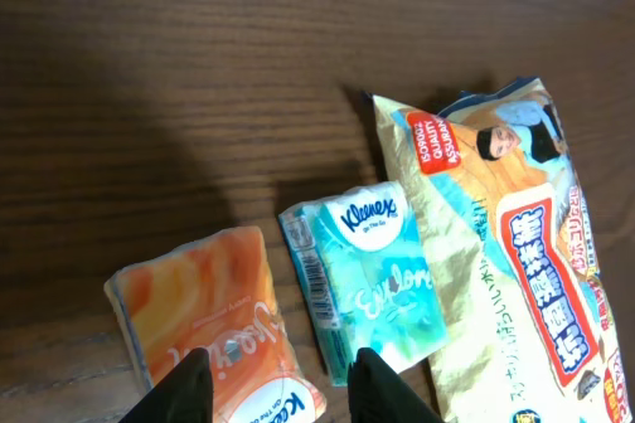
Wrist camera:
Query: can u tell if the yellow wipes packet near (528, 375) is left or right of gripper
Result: Right
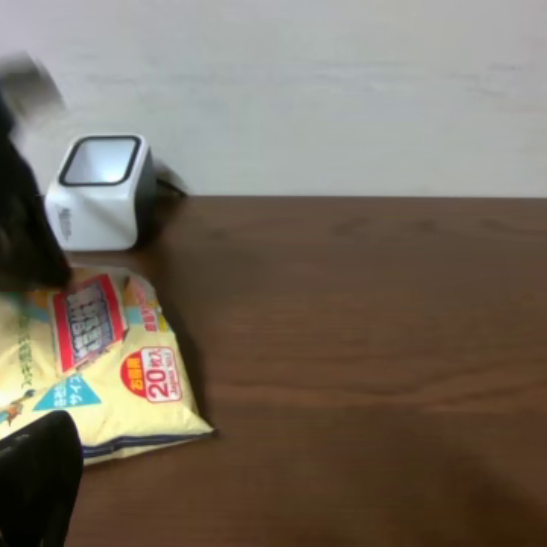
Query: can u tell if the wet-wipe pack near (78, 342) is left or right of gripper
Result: Left
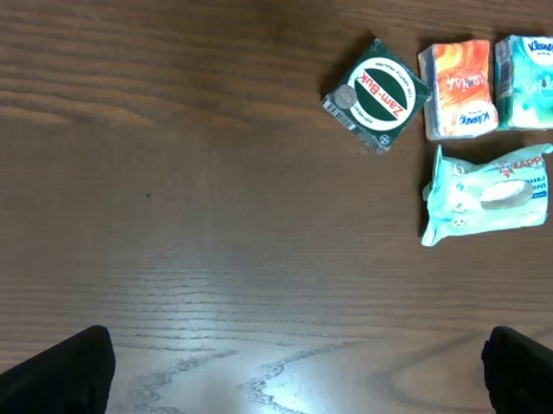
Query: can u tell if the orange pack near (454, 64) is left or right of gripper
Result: Right
